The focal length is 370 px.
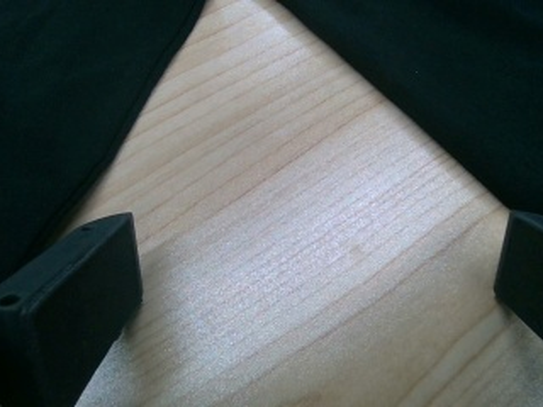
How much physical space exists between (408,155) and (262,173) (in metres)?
0.05

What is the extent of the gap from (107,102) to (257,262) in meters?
0.08

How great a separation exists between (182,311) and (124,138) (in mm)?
60

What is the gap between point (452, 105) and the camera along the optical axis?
0.12 m

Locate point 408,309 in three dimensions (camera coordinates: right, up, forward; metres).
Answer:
(0.035, -0.027, 0.094)

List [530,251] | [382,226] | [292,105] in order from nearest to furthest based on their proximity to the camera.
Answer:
[530,251]
[382,226]
[292,105]

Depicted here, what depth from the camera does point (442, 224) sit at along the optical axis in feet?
0.34

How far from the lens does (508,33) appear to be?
0.437 feet

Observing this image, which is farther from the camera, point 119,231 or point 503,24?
point 503,24

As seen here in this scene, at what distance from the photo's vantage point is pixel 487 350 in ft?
0.29

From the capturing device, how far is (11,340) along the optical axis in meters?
0.05

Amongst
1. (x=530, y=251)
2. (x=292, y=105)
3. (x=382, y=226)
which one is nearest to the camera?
(x=530, y=251)

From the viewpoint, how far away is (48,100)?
0.12 meters

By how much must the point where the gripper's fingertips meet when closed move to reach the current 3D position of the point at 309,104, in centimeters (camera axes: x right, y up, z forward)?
(0.1, 4.1, 1.1)

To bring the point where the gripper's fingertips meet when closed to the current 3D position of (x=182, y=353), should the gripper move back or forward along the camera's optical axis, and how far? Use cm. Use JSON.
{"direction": "back", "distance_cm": 2.2}

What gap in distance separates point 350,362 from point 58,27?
155 millimetres

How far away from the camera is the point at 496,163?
0.362ft

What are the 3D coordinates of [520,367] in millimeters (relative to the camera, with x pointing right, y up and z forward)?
(60, -40, 87)

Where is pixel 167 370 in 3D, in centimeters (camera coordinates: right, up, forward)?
(-2.5, -4.1, 9.0)

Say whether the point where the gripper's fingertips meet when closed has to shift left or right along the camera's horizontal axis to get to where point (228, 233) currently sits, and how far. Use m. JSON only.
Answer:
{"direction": "left", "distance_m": 0.024}

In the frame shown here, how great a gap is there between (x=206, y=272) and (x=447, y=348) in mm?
64

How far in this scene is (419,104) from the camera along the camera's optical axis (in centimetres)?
12.1

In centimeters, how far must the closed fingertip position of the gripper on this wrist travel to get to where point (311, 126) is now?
3.4

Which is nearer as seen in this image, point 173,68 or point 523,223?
point 523,223

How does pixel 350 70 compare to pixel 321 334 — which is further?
pixel 350 70

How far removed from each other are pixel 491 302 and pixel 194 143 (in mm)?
97

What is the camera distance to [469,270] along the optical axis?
9.8 cm
